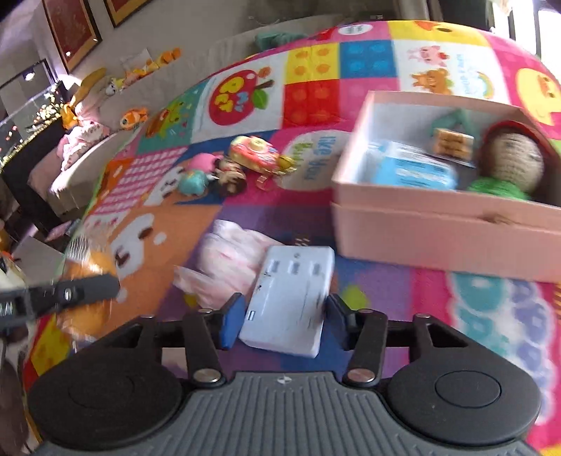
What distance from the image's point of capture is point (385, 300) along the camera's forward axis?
0.534ft

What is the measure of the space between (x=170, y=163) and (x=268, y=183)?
271mm

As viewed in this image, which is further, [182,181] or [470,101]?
[182,181]

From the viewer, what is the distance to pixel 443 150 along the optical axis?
0.607 ft

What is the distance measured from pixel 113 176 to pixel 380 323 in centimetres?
68.1

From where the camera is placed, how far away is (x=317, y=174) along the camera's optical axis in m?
0.284

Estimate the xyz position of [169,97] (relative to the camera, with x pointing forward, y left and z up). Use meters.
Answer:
(1.230, 0.649, 0.790)

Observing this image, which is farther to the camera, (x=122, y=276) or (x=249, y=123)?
(x=249, y=123)

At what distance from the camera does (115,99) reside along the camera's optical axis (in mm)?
1345

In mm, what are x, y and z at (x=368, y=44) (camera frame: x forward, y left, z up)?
(355, -150, 343)

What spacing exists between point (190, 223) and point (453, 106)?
1.091 ft

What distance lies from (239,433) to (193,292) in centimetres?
15.5

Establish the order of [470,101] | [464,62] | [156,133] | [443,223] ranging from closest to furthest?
[443,223] < [470,101] < [464,62] < [156,133]

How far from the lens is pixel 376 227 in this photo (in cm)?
15.9

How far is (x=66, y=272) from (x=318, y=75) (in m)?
0.445

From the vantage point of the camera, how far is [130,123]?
1.278m

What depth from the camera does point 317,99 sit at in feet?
1.266

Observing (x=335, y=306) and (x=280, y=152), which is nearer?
(x=335, y=306)

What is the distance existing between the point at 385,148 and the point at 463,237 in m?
0.111

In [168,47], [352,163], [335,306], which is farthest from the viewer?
[168,47]

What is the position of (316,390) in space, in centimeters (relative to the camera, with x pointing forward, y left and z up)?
(5.2, -0.7, -3.5)

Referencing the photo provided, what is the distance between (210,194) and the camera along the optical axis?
31.3 cm

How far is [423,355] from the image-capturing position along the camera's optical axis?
2.43 inches
